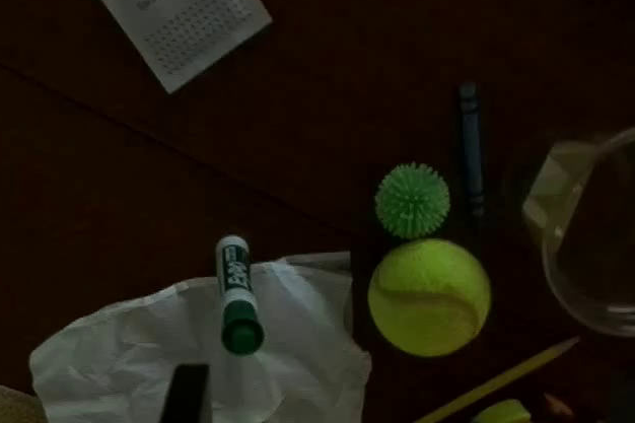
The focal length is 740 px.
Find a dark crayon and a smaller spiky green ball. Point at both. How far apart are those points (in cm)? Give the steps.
Dark crayon: at (471, 147), depth ≈ 40.2 cm
Smaller spiky green ball: at (412, 200), depth ≈ 39.0 cm
Gap in the image plane ≈ 4.5 cm
Depth gap = 40.2 − 39.0 = 1.2 cm
Straight-line distance = √(gap in the image plane² + depth gap²) = √(4.5² + 1.2²) = 4.7 cm
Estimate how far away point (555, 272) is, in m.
0.325
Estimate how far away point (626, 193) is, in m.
0.415
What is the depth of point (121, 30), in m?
0.372
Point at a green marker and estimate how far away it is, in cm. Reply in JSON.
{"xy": [235, 290], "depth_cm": 34.0}
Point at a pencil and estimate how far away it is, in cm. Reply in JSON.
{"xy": [469, 399], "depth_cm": 46.6}
